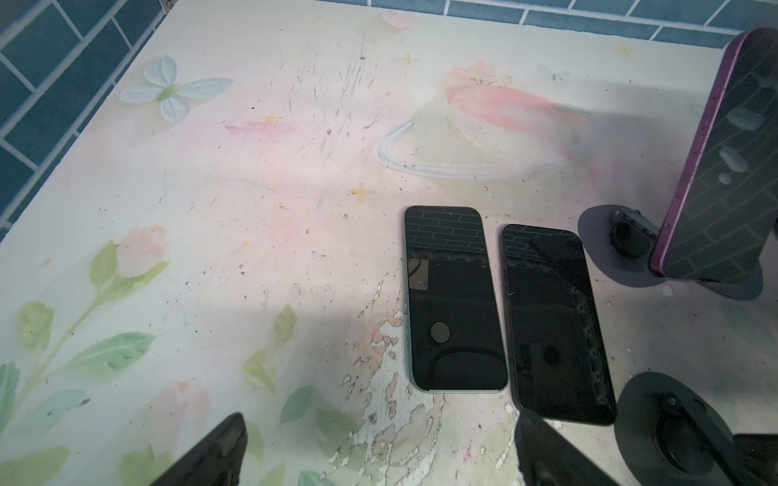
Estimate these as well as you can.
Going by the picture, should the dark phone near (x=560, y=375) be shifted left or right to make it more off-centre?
right
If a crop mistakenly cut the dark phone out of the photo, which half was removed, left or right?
right
